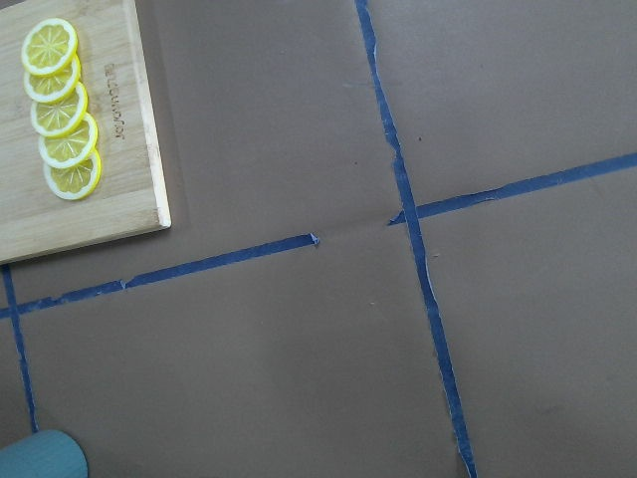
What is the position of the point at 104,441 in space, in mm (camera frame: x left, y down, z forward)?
(203, 192, 432)

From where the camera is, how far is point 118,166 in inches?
16.27

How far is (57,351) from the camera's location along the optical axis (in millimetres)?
444

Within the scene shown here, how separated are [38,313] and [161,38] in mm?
289

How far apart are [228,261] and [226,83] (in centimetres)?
15.9

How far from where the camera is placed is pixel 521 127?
358 millimetres

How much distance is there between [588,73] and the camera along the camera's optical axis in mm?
348

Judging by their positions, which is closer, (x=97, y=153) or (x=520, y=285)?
(x=520, y=285)

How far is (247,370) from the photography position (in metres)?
0.40

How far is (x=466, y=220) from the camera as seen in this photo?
1.199ft

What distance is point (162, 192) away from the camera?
0.41 m

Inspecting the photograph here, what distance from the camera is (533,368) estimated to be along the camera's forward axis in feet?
1.16

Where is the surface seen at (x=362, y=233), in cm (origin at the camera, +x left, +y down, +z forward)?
(-3.6, -0.3, 38.3)

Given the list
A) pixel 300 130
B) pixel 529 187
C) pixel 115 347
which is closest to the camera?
pixel 529 187

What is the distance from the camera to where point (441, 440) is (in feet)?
1.21

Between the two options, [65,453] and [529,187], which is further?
[65,453]

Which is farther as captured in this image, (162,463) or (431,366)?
(162,463)

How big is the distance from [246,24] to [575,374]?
395mm

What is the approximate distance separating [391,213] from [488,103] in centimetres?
11.5

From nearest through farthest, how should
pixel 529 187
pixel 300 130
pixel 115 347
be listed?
1. pixel 529 187
2. pixel 300 130
3. pixel 115 347

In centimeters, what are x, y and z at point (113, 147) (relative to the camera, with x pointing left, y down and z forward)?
(18.5, -8.1, 41.4)

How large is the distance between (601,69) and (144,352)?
1.468ft

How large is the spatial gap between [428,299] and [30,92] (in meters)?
0.40
